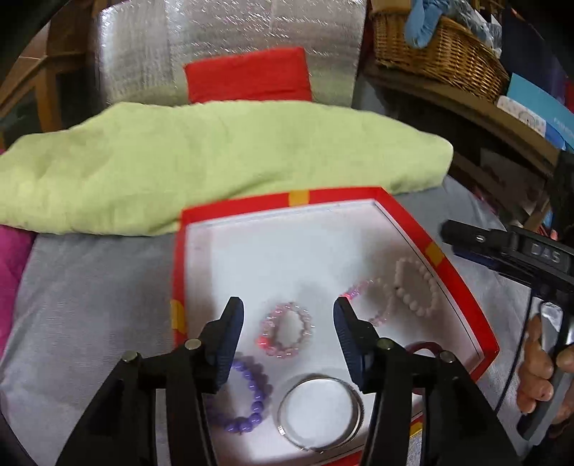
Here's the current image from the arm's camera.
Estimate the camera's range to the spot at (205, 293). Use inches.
Around 7.5 in.
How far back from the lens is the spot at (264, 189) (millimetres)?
Around 263 mm.
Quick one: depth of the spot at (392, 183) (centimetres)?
Around 30.0 cm.
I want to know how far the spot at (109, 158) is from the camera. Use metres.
Around 0.194 m.
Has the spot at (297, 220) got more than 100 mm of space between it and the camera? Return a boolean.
True
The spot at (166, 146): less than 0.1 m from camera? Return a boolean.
False
